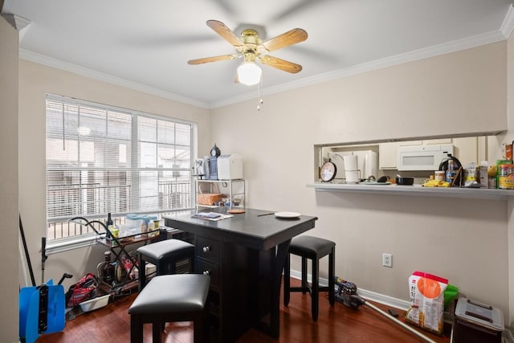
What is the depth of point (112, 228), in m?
2.764
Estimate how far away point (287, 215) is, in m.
2.047
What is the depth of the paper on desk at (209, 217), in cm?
204.6
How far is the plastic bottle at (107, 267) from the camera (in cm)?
267.6
